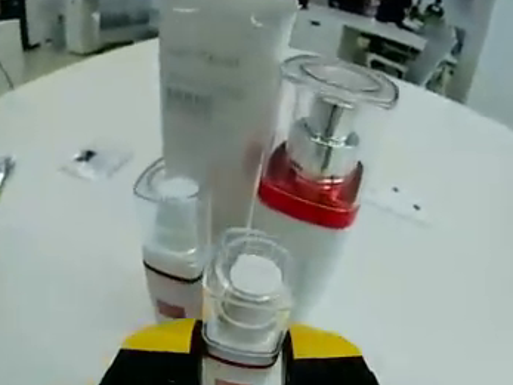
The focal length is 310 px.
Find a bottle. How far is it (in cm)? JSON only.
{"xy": [336, 101], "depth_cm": 9.2}
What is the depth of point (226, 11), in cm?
9.5
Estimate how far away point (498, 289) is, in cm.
21.6
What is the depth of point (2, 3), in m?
2.670
